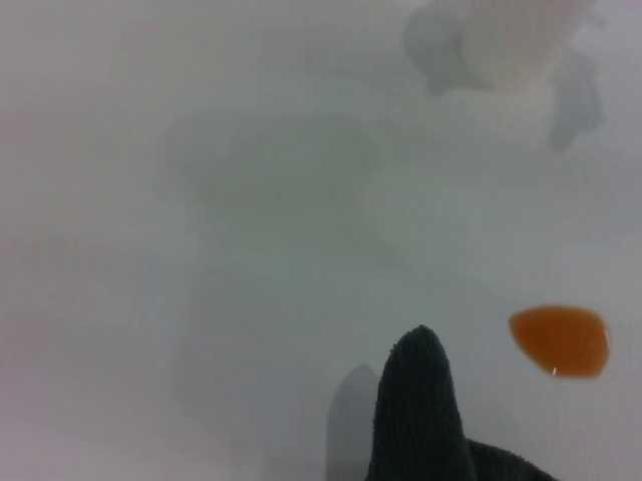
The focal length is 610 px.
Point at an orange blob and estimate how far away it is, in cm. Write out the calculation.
Pixel: (565, 338)
Endpoints: (517, 341), (608, 341)
Apparent size = 608 - 517 = 91 px
Real size ≈ 3.9 cm
Distance from the camera = focal length × real size / apparent size = 610 × 3.9 / 91 = 26.1 cm
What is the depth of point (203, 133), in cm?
30.9
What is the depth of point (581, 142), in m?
0.318
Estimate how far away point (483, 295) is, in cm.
27.1
